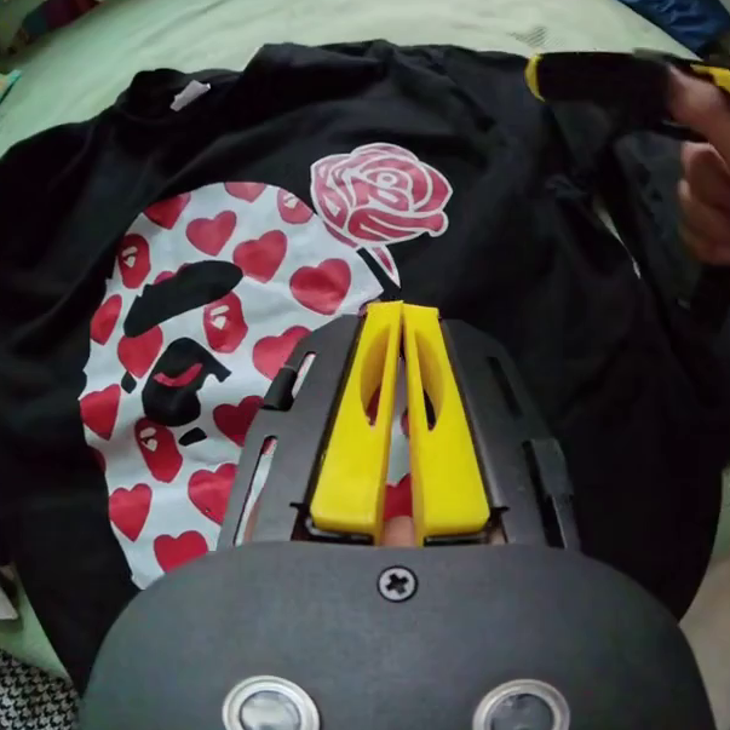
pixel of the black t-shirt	545,306
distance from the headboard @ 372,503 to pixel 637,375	Not visible.
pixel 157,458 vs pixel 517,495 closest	Pixel 517,495.
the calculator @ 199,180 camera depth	Not in view.
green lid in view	Nope.
